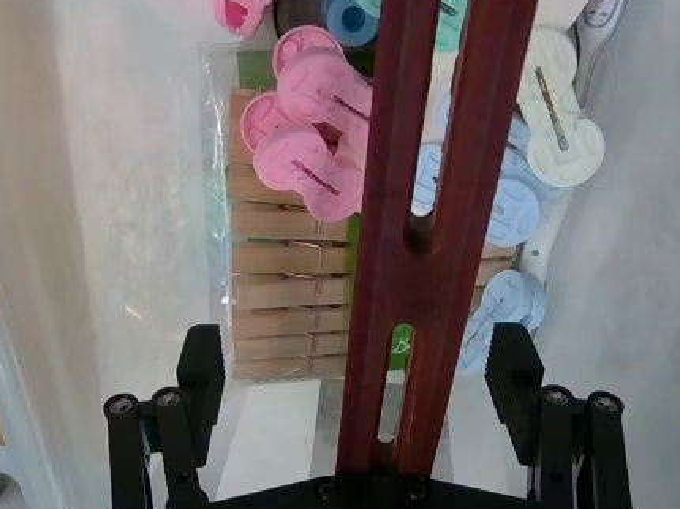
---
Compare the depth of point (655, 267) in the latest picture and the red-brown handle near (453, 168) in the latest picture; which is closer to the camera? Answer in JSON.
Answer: {"value": "red-brown handle near (453, 168) in the latest picture"}
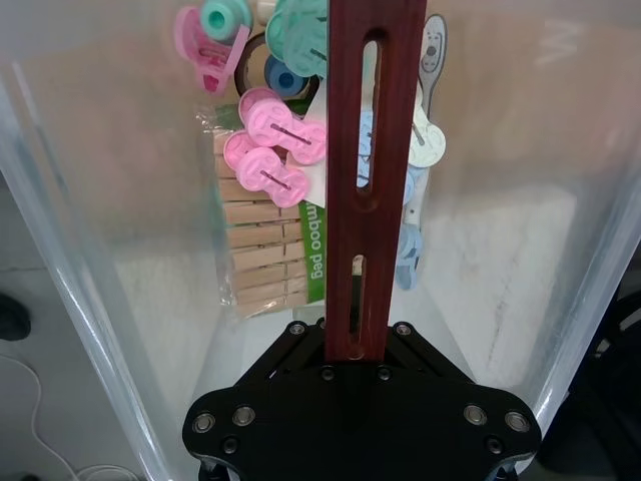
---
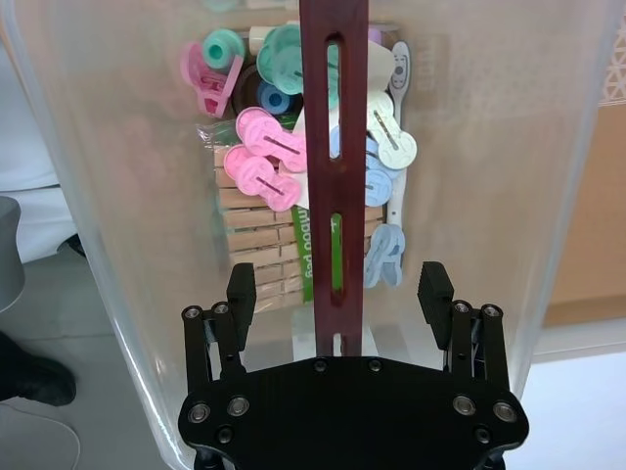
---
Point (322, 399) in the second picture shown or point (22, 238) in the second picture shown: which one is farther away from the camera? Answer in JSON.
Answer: {"value": "point (22, 238) in the second picture shown"}
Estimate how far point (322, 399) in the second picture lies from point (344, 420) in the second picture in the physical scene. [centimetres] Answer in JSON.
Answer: {"value_cm": 1.0}
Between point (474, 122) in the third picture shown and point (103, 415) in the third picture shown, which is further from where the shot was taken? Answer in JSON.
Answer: {"value": "point (103, 415) in the third picture shown"}
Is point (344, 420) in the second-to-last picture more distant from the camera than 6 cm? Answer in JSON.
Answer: {"value": true}
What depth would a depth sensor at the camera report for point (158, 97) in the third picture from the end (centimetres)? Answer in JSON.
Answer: {"value_cm": 23.8}
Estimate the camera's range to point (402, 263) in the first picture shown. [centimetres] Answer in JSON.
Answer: {"value_cm": 10.8}
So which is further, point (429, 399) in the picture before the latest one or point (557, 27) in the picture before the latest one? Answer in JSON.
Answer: {"value": "point (557, 27) in the picture before the latest one"}
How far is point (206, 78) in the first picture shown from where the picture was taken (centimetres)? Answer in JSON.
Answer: {"value_cm": 23.5}
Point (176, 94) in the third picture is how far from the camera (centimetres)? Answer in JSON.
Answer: {"value_cm": 25.8}
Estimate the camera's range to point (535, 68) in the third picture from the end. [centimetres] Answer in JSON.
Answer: {"value_cm": 21.4}
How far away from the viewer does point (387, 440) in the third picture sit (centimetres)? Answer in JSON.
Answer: {"value_cm": 10.1}
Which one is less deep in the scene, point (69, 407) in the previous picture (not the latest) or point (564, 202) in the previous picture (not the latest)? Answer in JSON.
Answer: {"value": "point (564, 202) in the previous picture (not the latest)"}
